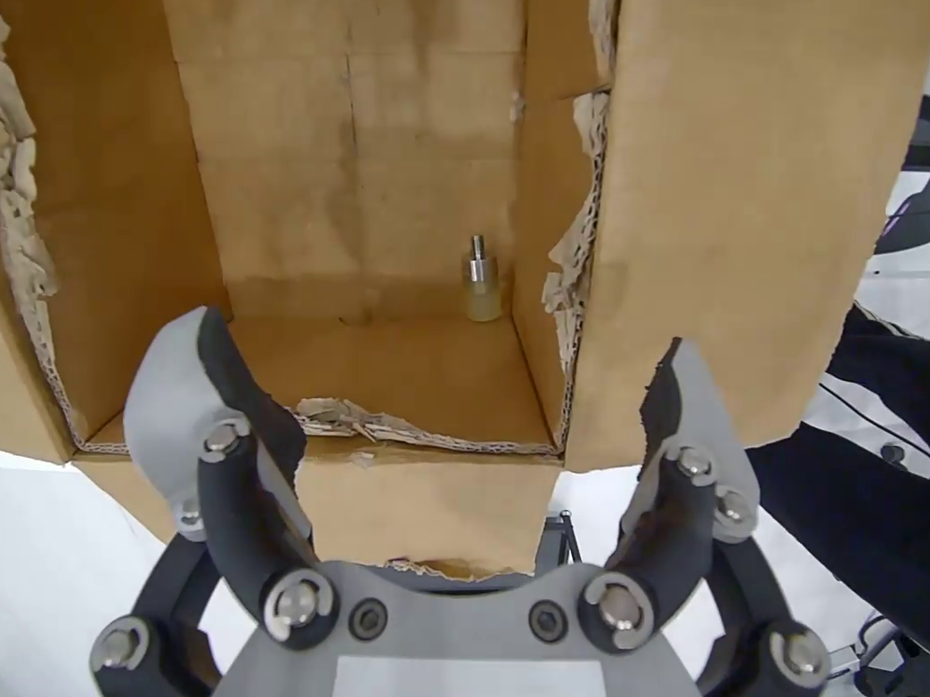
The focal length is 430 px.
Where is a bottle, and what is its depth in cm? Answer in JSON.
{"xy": [482, 279], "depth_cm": 29.3}
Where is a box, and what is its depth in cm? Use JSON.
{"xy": [268, 80], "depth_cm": 26.3}
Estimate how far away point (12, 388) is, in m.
0.17
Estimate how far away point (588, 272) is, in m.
0.16
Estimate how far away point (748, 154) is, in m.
0.14
